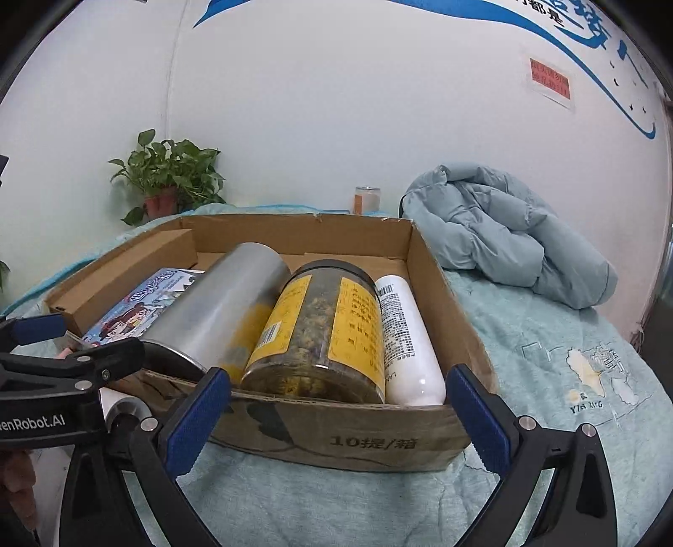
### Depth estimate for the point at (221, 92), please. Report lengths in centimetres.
69 centimetres

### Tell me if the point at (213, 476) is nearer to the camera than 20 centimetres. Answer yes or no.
yes

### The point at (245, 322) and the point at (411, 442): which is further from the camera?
the point at (245, 322)

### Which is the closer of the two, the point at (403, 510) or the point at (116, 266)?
the point at (403, 510)

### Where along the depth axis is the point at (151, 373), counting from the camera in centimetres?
11 centimetres

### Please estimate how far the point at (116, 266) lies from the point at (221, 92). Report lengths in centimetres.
87 centimetres

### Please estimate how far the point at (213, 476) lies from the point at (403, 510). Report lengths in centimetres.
12 centimetres

